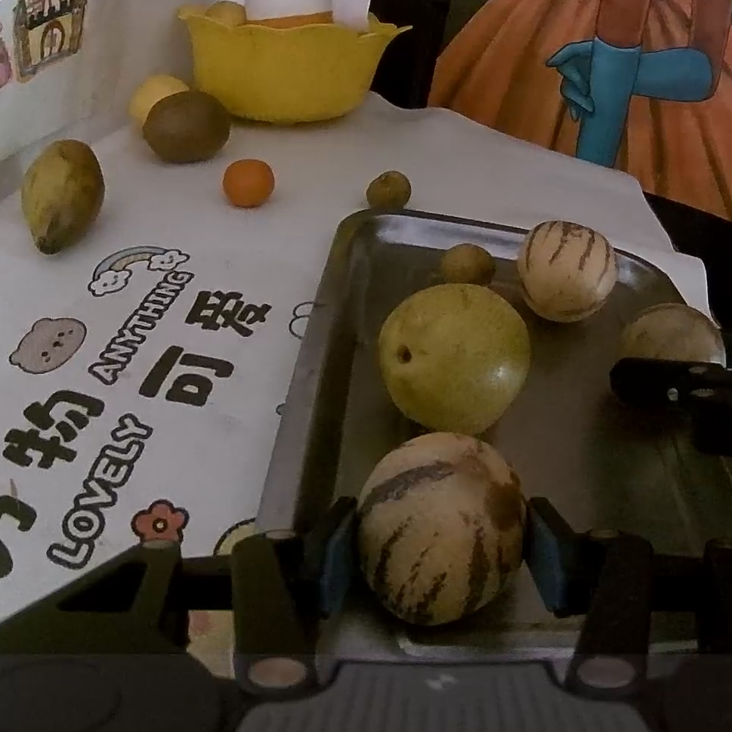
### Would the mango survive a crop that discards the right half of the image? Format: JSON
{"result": "yes"}

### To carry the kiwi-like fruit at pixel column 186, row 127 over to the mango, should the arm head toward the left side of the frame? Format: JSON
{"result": "yes"}

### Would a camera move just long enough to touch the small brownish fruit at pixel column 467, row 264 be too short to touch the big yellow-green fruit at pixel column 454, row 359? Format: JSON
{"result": "no"}

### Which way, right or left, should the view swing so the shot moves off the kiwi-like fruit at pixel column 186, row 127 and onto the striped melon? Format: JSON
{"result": "right"}

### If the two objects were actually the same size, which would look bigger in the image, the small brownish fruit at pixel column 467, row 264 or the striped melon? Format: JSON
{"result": "the striped melon"}

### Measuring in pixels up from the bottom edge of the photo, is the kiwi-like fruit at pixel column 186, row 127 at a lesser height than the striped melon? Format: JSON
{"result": "no"}

